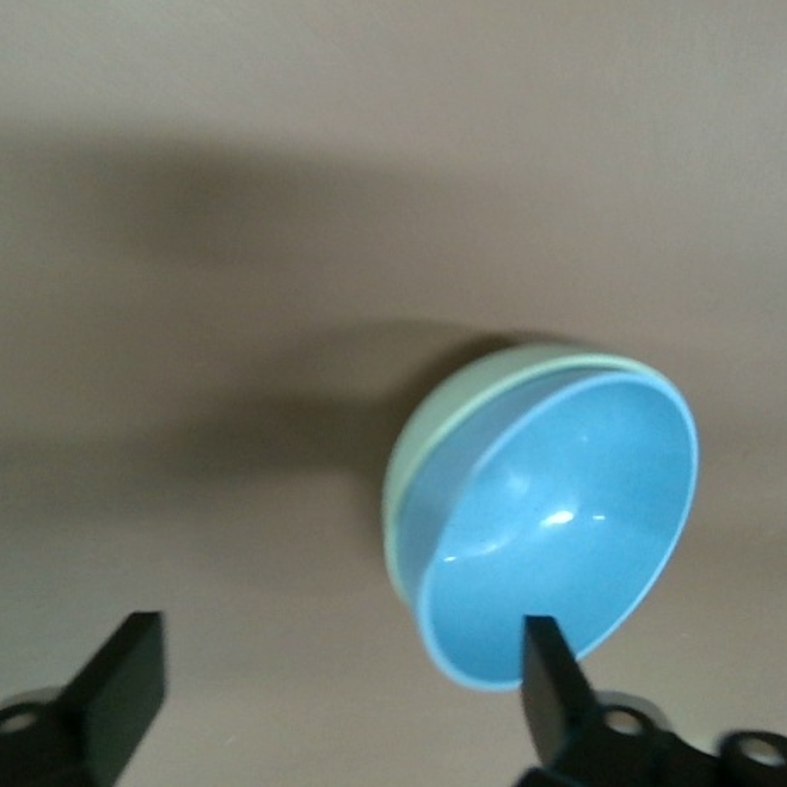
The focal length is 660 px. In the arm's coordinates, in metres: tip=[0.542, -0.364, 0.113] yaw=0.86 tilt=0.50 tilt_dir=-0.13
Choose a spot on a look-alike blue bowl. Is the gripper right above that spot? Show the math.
Look-alike blue bowl: at (549, 505)
Going straight down, the gripper lands at: (272, 402)
Offset right in the image ~ 0.119 m
Offset up in the image ~ -0.066 m
Image right, in the arm's axes = (cos(yaw), sin(yaw)) = (cos(0.86), sin(0.86)) = (0.652, 0.758)
Image up, in the arm's axes = (-sin(yaw), cos(yaw)) = (-0.758, 0.652)
Move = offset right * image right + offset up * image up = 0.119 * (0.652, 0.758) + (-0.066) * (-0.758, 0.652) = (0.128, 0.047) m
Goal = tip + move = (0.542, -0.364) + (0.128, 0.047) = (0.670, -0.317) m
Length of the move = sqrt(0.128**2 + 0.047**2) = 0.136 m
Lined up (within 0.02 m)? 0.136 >= 0.02, so no
